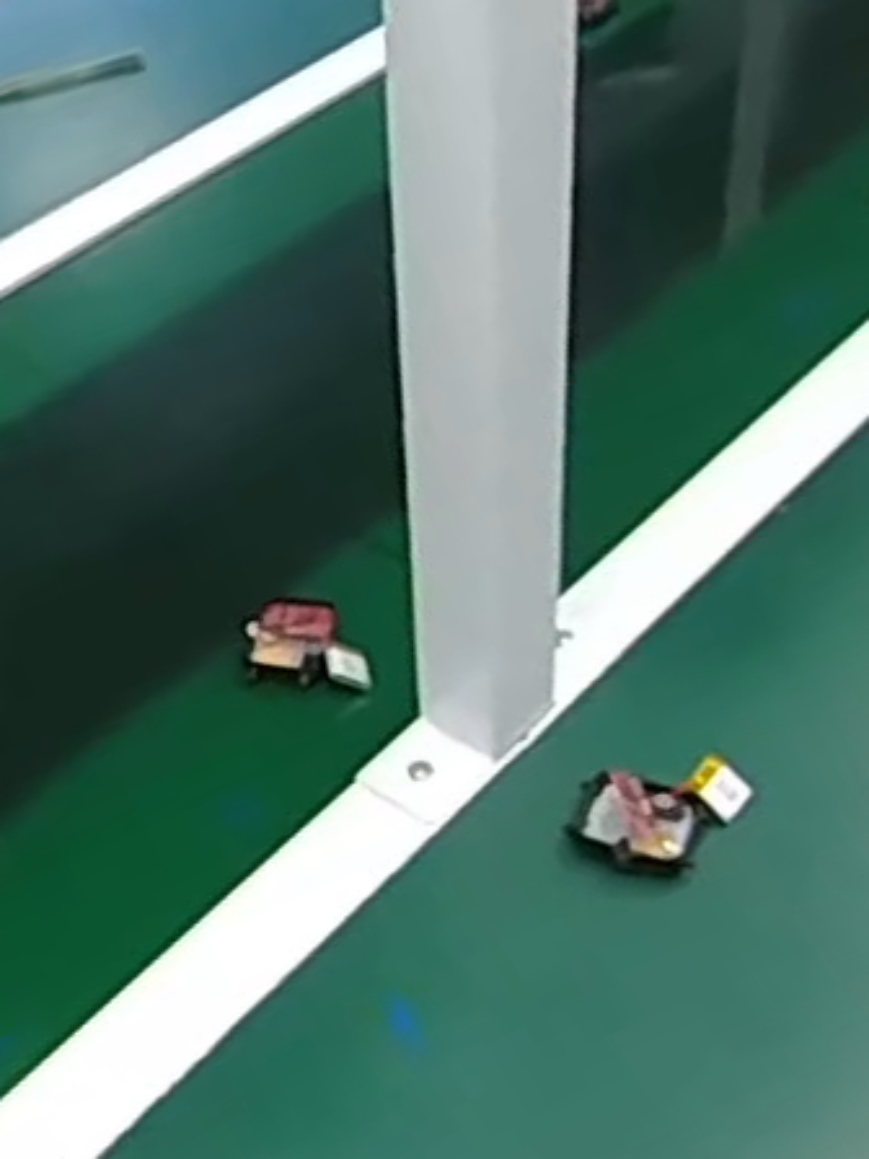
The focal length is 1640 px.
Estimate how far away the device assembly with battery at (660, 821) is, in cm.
61.1
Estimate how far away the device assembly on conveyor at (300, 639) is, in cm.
70.5
